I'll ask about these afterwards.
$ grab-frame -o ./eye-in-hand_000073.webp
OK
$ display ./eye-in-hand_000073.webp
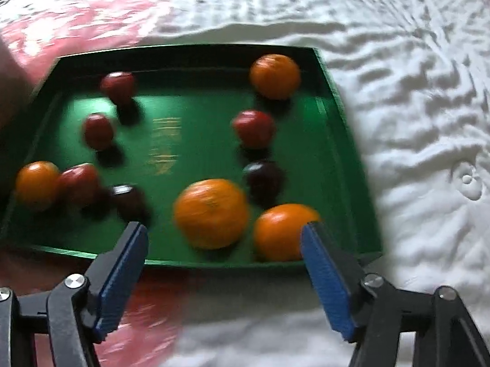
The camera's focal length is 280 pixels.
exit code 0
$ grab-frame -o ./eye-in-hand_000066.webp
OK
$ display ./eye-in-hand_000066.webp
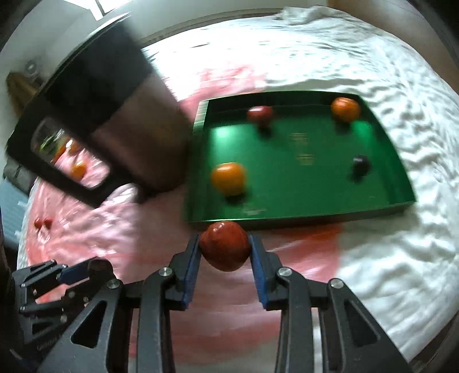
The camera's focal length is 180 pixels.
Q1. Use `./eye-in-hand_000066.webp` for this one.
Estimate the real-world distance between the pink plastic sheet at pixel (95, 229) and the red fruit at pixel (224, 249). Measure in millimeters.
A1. Roughly 250 millimetres in a straight line.

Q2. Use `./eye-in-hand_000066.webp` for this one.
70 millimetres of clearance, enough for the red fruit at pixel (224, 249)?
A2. Yes.

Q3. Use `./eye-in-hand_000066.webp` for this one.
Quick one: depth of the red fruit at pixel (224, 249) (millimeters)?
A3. Roughly 100 millimetres from the viewpoint.

